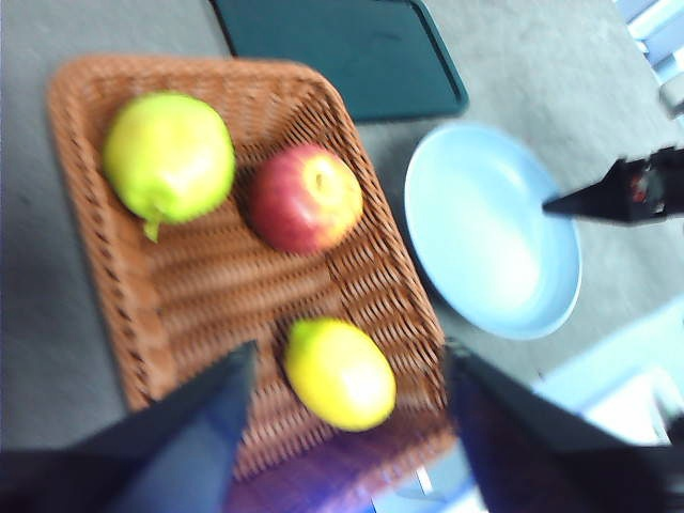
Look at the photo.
Dragging the plate seen at (493, 230) to the right in the image: toward the centre or away from the centre? away from the centre
Suppose the image is cut down the middle and the two halves trade places. Would the plate seen at (493, 230) then sit in the right-hand half? no
